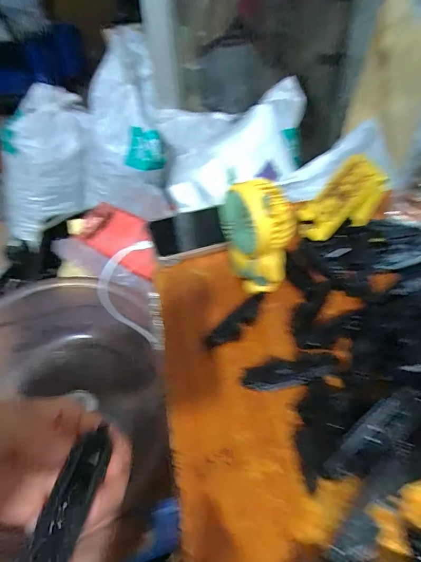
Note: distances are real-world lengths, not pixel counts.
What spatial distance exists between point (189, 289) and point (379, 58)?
0.831 m

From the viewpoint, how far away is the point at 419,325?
277 mm

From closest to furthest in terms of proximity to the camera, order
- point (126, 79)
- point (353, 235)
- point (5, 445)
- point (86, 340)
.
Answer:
point (5, 445) → point (353, 235) → point (86, 340) → point (126, 79)

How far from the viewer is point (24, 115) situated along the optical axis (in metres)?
1.164

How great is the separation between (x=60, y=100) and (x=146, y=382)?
0.930 metres

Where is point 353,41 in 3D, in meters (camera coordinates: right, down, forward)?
(0.579, -0.969, 1.434)

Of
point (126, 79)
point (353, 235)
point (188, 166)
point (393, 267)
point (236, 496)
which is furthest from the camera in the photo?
point (126, 79)

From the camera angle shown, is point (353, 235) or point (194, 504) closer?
point (194, 504)

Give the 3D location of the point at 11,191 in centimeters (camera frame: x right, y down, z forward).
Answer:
(-63.8, -28.7, 113.5)

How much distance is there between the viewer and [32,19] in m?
2.216

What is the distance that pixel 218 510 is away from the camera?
220mm

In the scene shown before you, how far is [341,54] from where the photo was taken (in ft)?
4.848

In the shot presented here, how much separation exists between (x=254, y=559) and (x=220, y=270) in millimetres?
248

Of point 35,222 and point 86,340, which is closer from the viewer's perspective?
point 86,340

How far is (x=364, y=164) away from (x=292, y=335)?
197mm

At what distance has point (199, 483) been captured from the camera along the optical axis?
0.231 m

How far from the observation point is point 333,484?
8.86 inches

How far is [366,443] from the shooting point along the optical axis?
0.227 m

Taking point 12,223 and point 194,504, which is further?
point 12,223

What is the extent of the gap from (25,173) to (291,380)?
108.6 centimetres

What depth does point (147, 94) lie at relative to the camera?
3.628ft

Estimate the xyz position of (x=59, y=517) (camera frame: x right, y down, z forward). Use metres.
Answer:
(-0.067, 0.106, 0.158)

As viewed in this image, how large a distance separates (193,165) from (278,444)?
0.627 m
